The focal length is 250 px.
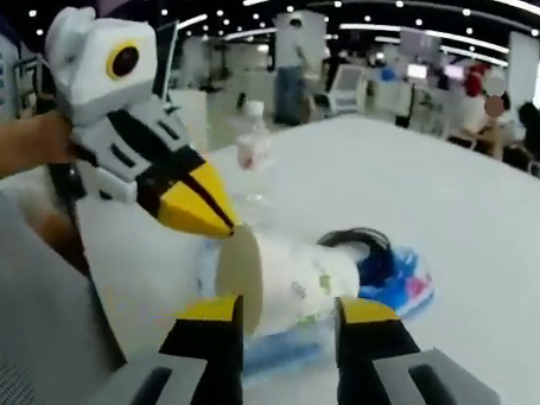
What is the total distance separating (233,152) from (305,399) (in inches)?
24.38

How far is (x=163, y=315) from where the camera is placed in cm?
25.1

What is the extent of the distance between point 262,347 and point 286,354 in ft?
0.086

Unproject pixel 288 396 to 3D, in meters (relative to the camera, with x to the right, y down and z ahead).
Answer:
(0.014, 0.176, 0.179)

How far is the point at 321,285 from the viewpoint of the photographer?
0.455 feet

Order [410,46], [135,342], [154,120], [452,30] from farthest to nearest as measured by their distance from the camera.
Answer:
1. [452,30]
2. [410,46]
3. [135,342]
4. [154,120]

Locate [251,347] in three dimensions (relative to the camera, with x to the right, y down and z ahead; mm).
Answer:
(-20, 140, 215)

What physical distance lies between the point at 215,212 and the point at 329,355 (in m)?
0.176

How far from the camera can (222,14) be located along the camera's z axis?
417.8 centimetres

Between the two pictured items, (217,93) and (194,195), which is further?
(217,93)

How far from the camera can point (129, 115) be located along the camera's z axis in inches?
6.34

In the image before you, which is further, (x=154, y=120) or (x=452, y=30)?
(x=452, y=30)

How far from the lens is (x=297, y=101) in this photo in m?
3.239

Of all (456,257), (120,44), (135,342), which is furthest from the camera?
(456,257)

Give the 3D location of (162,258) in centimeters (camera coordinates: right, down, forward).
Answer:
(-15.5, 8.1, 33.2)

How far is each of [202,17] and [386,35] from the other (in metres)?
3.923

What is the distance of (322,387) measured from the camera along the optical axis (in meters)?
0.184

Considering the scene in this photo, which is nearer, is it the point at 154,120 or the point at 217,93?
the point at 154,120

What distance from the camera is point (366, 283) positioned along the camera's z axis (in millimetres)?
274

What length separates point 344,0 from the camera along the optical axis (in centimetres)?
373.1

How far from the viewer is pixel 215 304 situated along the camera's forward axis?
0.098 m

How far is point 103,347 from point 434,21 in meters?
6.298
